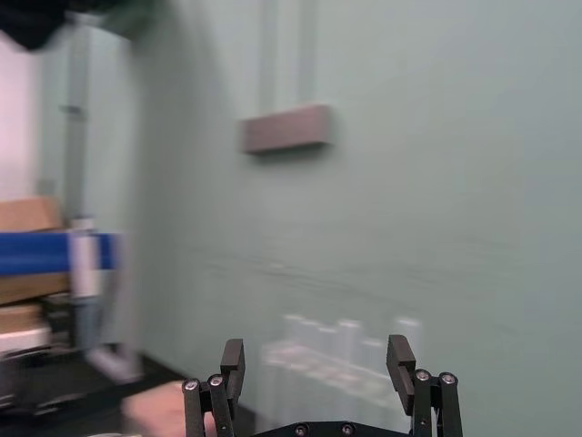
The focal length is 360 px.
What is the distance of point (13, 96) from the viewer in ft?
7.341

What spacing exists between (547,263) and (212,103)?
0.945 meters

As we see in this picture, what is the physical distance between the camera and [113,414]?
546mm

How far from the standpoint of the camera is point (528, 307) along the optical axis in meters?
0.562

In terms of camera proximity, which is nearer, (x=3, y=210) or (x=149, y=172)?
(x=149, y=172)

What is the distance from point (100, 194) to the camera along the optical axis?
161.6cm

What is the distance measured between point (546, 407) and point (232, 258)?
76.2cm

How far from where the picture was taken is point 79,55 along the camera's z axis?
69.00 inches

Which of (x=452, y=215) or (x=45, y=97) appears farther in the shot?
(x=45, y=97)

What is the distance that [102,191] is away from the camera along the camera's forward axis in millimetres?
1601

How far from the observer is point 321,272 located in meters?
0.824

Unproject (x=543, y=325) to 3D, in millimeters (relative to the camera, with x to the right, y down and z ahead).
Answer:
(385, 157, 549)

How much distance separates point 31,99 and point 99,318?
89.84 inches

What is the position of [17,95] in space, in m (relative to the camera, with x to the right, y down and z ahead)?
(-1.757, -0.820, 2.252)

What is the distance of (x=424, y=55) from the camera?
0.675 metres

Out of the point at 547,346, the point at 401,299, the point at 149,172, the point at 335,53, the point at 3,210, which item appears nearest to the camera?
the point at 547,346

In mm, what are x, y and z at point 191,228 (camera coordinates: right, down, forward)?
(-333, 15, 1155)

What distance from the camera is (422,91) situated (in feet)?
2.223

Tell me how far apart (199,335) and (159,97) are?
848 millimetres

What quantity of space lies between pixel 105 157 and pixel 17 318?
0.797 meters

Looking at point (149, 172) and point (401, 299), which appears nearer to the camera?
point (401, 299)

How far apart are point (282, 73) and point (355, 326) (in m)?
0.775

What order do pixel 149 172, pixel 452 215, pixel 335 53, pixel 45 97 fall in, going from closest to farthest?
1. pixel 452 215
2. pixel 335 53
3. pixel 149 172
4. pixel 45 97
